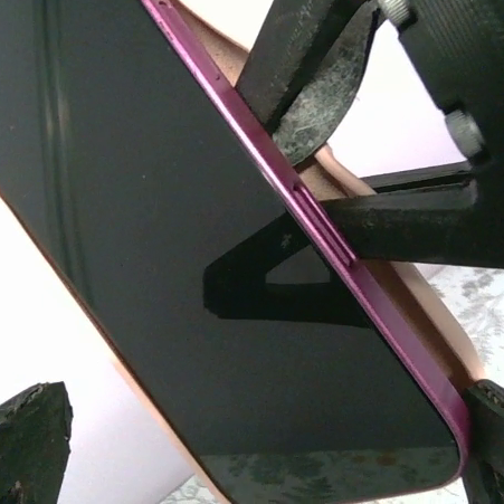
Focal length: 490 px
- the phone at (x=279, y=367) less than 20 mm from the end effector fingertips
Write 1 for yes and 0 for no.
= 1
